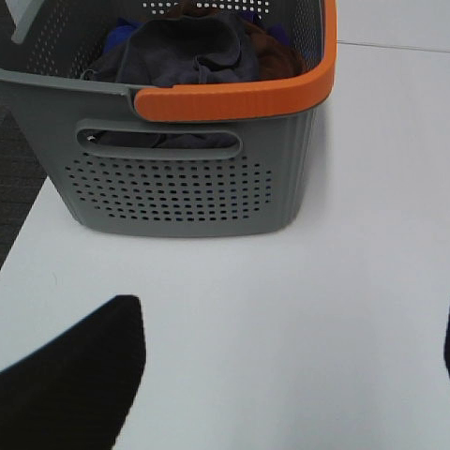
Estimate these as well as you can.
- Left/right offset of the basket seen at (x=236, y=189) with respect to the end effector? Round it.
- Should be 2 inches left.
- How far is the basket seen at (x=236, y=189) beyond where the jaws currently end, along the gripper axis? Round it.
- Looks like 11 inches.
